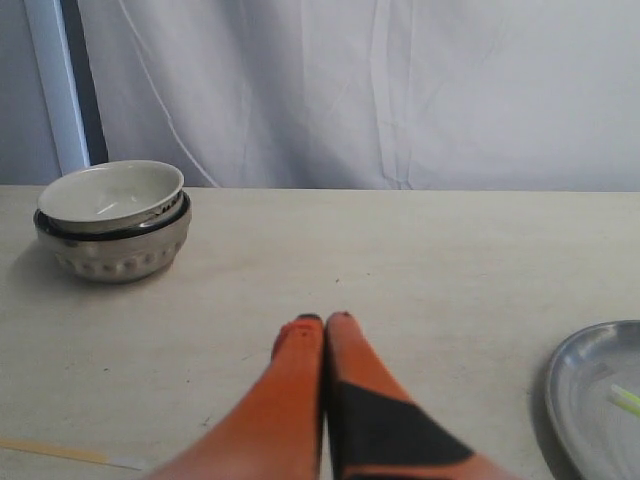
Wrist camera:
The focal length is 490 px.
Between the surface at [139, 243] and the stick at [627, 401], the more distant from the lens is the surface at [139, 243].
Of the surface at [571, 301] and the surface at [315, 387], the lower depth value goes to the surface at [315, 387].
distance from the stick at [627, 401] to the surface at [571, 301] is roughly 13.2 cm
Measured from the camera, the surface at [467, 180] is 78.8 cm away.
